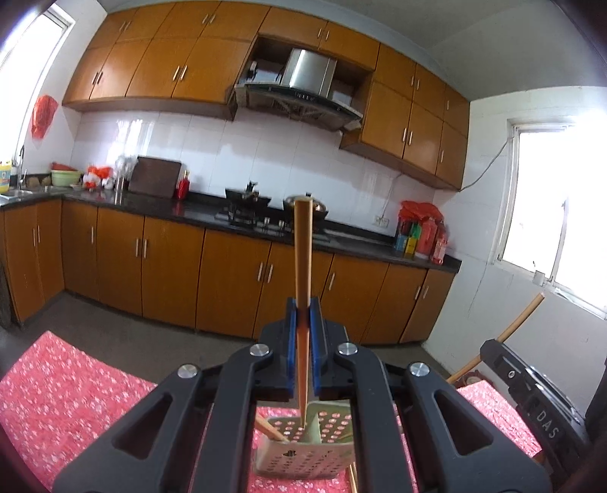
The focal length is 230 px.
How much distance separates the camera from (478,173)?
149.2 centimetres

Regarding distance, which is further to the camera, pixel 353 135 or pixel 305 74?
pixel 353 135

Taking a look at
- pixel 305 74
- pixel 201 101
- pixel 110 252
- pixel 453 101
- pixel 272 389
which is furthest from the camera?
pixel 453 101

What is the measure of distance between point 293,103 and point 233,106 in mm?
414

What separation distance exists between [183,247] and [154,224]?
0.211m

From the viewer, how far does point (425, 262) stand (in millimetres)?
1580

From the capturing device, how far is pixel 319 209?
1448 millimetres

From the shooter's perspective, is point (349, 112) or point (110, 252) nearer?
point (110, 252)

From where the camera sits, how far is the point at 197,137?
1.489 m

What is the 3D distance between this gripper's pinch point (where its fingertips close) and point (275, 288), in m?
1.217

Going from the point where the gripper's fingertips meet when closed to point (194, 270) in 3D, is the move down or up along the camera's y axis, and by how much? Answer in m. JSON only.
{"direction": "down", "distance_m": 0.094}

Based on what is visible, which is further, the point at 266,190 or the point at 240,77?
the point at 266,190

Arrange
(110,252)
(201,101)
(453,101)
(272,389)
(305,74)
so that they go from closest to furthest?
(272,389), (110,252), (201,101), (305,74), (453,101)

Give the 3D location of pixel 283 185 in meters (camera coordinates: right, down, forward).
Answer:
(-0.148, -0.473, 1.717)

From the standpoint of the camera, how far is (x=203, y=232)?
1.153m

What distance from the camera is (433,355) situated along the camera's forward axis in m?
1.630

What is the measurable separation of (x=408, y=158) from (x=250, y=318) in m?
1.551

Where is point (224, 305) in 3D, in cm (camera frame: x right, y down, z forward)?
(-46.1, 34.0, 128.5)

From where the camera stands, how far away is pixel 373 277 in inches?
56.89

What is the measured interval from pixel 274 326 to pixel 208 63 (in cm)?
165.3

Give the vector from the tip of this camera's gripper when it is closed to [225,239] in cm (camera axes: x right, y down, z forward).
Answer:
(-40.9, -7.9, 106.0)

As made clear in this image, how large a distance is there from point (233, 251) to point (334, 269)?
0.587m

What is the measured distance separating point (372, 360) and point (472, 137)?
93.05 inches

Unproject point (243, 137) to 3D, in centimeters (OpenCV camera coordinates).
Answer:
(-44.0, -82.3, 156.6)

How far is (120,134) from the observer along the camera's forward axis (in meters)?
1.309

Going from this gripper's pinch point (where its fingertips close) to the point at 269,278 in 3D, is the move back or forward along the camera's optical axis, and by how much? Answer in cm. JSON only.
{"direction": "forward", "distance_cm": 116.8}

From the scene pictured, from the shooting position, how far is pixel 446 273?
1.593 metres
